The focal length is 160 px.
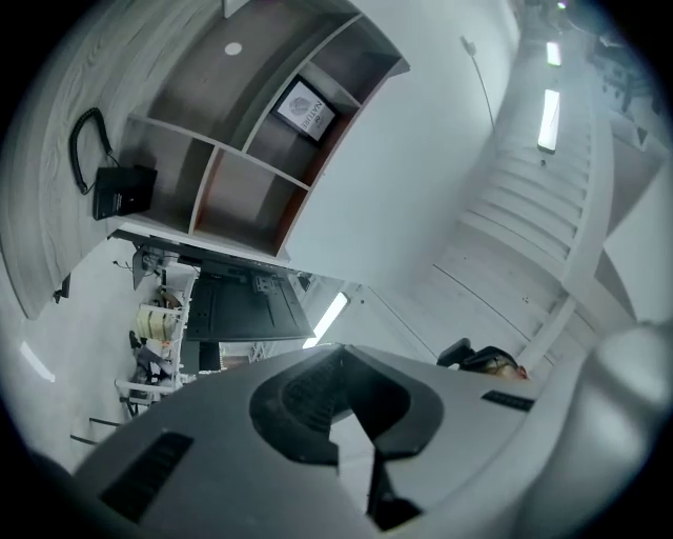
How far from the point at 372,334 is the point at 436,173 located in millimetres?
1954

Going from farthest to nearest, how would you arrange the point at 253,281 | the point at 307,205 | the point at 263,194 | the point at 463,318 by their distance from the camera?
the point at 463,318 > the point at 253,281 > the point at 307,205 > the point at 263,194

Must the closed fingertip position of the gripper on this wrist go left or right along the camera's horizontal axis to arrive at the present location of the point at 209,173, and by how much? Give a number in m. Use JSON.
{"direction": "left", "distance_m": 0.336}

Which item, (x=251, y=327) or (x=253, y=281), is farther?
(x=253, y=281)

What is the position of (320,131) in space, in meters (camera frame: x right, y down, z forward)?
(-0.066, -0.485, 0.447)

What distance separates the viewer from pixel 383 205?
801 mm

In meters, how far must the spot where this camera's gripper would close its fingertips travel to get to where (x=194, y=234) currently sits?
0.513

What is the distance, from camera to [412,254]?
1.254m

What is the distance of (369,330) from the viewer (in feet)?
6.933

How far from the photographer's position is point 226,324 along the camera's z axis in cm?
67.9

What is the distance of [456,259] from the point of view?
1.477 m

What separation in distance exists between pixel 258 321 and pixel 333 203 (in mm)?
737

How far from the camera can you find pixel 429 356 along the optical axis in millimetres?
1483

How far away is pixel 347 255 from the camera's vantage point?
0.881 m

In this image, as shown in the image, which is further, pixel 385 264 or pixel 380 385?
pixel 385 264

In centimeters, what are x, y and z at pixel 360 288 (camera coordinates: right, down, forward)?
(32.1, 29.0, 238.9)

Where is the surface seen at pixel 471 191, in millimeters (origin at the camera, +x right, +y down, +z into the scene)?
(1332, -795, 1224)

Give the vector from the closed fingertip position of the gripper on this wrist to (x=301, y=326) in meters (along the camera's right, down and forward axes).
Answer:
(-0.249, 0.310, 0.854)

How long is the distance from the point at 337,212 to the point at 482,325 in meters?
1.677

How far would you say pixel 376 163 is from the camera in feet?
2.099

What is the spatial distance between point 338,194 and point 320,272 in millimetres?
408

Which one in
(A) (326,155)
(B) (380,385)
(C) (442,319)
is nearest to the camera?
(B) (380,385)

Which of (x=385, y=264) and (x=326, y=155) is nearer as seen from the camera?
(x=326, y=155)

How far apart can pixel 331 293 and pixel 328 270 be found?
1855mm

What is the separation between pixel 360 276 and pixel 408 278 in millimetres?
684

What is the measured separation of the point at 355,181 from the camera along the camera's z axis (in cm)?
64.7

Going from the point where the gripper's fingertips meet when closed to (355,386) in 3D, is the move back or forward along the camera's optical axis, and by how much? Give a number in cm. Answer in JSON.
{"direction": "back", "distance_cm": 2.2}
